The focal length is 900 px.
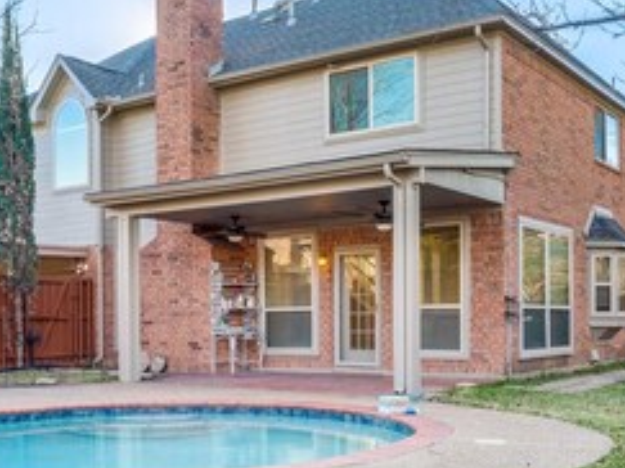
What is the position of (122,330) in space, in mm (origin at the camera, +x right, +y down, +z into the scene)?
(-2959, 1510, 13803)

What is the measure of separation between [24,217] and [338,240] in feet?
18.9

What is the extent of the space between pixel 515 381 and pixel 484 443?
5290 millimetres

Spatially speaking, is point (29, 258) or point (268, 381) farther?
point (29, 258)

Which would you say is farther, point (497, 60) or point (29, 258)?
point (29, 258)

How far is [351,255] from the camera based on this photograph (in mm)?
15153

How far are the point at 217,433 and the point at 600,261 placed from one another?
9.48 meters

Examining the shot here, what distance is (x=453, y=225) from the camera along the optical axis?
1378 centimetres

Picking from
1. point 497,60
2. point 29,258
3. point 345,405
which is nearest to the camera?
point 345,405

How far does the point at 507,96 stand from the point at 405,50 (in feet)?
5.78

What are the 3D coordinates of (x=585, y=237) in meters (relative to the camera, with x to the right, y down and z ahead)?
(4.85, 0.11, 16.24)

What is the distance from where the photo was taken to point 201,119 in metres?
15.9

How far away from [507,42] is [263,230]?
5.12 meters

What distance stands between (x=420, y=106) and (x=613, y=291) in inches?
246

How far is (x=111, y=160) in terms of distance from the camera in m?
17.7

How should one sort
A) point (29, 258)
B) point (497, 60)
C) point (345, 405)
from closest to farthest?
point (345, 405) < point (497, 60) < point (29, 258)

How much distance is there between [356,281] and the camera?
49.7 feet

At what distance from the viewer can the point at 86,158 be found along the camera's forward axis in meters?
18.1

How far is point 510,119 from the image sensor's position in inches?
534

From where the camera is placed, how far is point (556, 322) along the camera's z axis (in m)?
15.1

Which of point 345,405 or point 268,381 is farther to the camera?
point 268,381

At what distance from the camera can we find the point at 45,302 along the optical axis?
17263mm

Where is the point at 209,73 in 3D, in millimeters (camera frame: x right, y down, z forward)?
(-1806, -2757, 16086)
